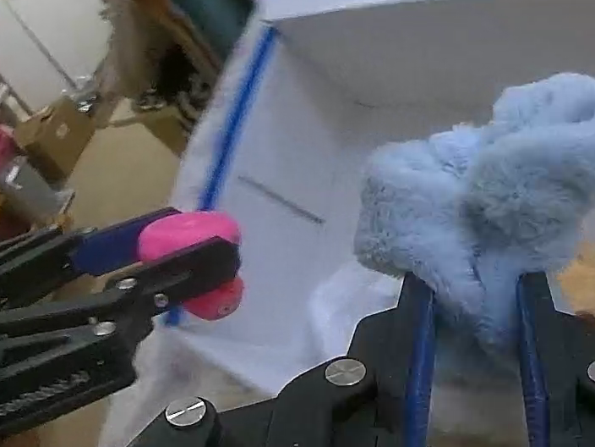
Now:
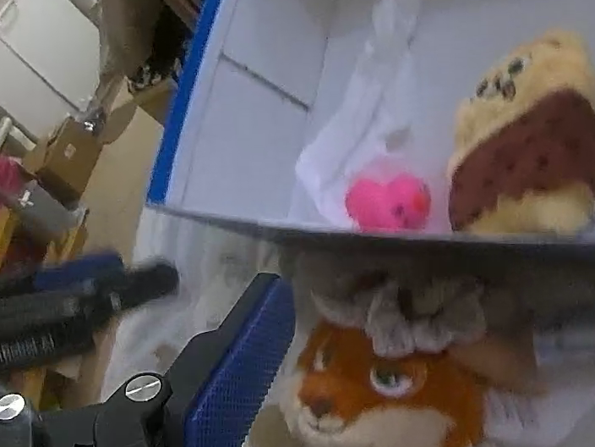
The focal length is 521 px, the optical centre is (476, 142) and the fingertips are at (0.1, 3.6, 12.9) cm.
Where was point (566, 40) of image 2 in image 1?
[592, 257]
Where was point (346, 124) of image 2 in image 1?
[362, 267]
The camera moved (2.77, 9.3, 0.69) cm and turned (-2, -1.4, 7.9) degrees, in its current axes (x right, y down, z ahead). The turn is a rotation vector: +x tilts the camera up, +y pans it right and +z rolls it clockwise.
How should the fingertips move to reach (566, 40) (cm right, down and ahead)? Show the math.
In image 1: (592, 257)
Lens distortion: small
Corrected for the turn = (592, 257) rotated by (2, 1.4, -7.9) degrees = (618, 221)
Parallax in y = 221 − 40 = 181 px
Pixels from centre = 221 − 142 = 79 px
Depth = (focal length × move down − pixels from centre × move ahead) ÷ parallax = (521 × 9.3 − 79 × 0.69) ÷ 181 = (4845.3 − 54.51) ÷ 181 = 4790.79 ÷ 181 = 26.5 cm
Right of the camera ≈ 4.7 cm
Down from the camera ≈ -5.3 cm
From the fingertips = (right, down, depth) − fingertips = (4.7, -5.3, 26.5) − (0.1, 3.6, 12.9) = (4.6, -8.9, 13.6) cm
Between the fingers? no
